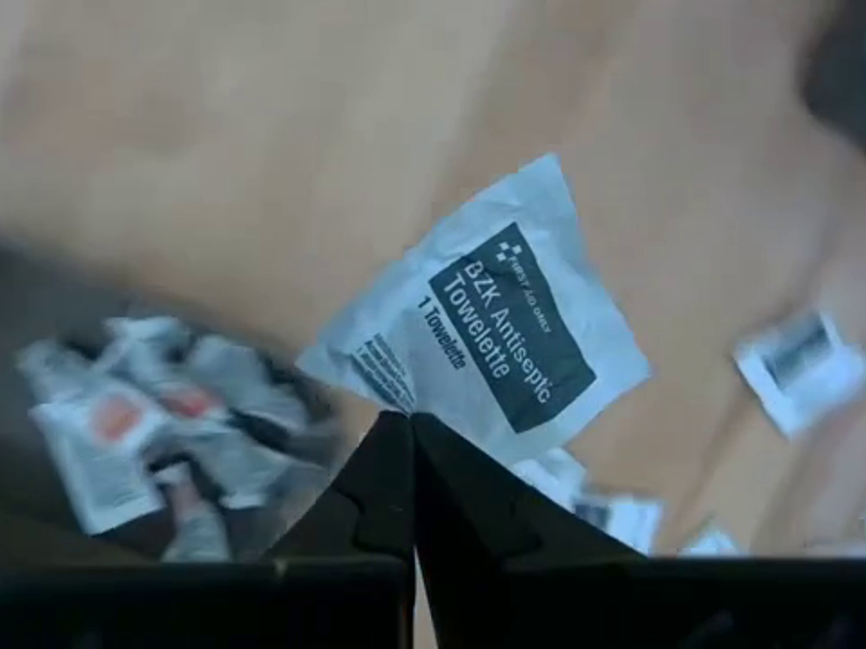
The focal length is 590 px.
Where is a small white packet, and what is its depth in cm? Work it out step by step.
Pixel: (803, 370)
Endpoints: (758, 396), (843, 341)
Size in the image = √((843 − 758)² + (396 − 341)²) = 101 px
Physical size ≈ 5.0 cm
Distance = focal length × physical size / size in the image = 590 × 5.0 / 101 = 29.2 cm
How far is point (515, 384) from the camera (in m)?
0.106
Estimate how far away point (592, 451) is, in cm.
29.1
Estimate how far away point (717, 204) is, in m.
0.276
